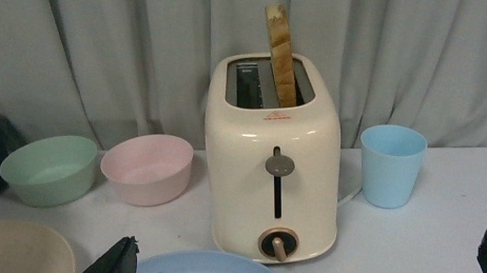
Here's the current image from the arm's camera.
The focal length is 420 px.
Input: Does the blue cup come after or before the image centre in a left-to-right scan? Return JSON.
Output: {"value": "after"}
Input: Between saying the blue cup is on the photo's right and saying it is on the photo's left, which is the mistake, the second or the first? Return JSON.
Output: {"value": "the second"}
